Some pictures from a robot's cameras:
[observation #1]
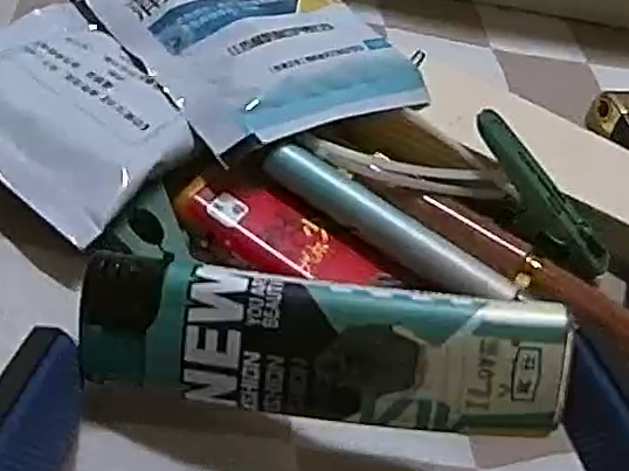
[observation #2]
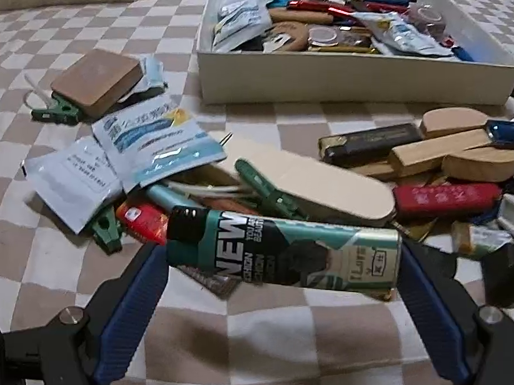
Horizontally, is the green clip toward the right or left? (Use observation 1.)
right
